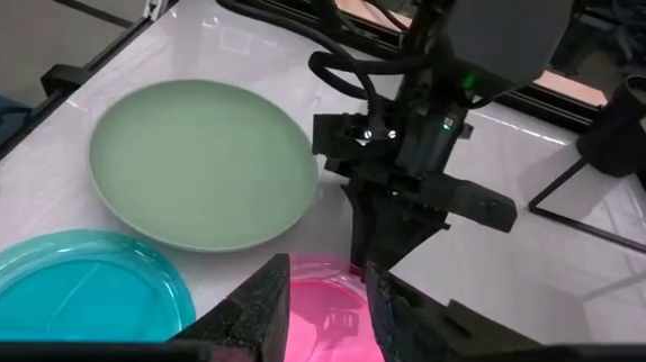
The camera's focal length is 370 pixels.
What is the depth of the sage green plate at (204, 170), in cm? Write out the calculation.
True size ≈ 18.7 cm
Edge pixels: (91, 138), (313, 193)
Apparent size = √((313 - 91)² + (193 - 138)²) = 229 px
Depth = focal length × true size / apparent size = 370 × 18.7 / 229 = 30.2 cm
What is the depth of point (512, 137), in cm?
49.1
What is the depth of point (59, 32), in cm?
168.4
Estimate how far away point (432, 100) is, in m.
0.225
